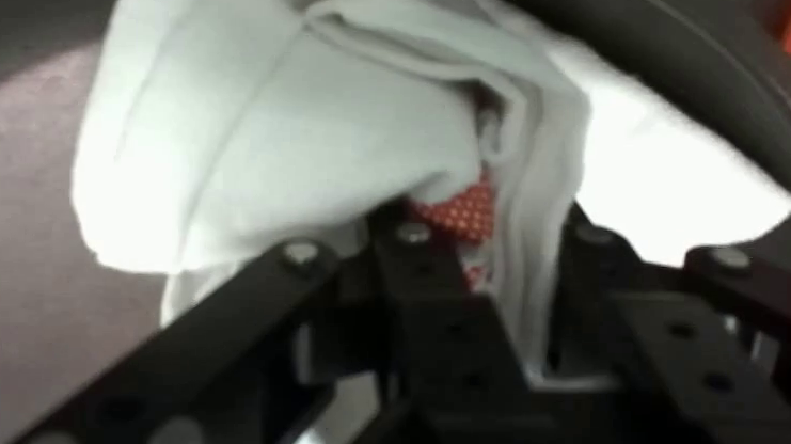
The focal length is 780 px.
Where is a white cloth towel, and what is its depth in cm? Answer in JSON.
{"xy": [325, 81], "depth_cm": 14.0}
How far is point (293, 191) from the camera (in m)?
0.140
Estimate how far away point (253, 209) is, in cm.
14.3
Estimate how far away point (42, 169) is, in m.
0.188
